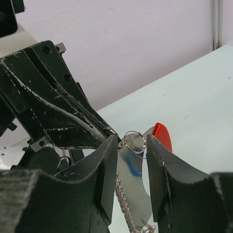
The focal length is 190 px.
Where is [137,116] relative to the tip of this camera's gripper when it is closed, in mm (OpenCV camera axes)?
(58, -17, 474)

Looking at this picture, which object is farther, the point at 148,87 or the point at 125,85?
the point at 125,85

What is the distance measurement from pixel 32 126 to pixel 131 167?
0.378ft

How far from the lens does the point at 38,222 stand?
0.035 meters

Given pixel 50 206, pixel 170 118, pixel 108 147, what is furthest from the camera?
pixel 170 118

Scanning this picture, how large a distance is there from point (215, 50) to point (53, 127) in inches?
31.40

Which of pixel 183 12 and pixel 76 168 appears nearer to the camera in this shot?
pixel 76 168

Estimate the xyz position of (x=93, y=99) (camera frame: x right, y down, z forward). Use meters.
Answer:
(-0.089, -0.068, 0.759)

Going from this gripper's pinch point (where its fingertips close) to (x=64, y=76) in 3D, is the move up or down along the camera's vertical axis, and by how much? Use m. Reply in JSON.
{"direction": "up", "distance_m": 0.057}

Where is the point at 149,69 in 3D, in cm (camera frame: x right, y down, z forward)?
(13.8, -19.3, 77.6)

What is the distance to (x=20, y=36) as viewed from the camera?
18.8 centimetres

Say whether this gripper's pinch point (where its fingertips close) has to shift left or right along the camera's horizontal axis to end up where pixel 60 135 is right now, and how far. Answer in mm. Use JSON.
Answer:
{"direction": "left", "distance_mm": 71}

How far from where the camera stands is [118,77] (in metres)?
0.746

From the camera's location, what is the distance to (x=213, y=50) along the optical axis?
2.739 feet

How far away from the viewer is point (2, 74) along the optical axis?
0.180 m

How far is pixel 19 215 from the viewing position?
0.103 ft

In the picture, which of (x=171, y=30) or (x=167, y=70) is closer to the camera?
(x=171, y=30)

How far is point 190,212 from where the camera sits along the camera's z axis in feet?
0.146

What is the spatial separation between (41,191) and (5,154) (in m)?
0.427

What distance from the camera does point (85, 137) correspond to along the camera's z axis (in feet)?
0.609

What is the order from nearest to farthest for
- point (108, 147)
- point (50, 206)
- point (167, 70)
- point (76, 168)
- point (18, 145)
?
point (50, 206) < point (76, 168) < point (108, 147) < point (18, 145) < point (167, 70)

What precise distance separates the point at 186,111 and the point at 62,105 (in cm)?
46.9

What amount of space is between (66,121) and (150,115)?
446 millimetres

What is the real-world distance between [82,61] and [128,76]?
191 mm

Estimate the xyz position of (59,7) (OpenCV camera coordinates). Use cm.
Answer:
(-16.6, -31.8, 56.4)

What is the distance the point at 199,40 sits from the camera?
2.576ft

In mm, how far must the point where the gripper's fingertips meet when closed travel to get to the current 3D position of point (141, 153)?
32
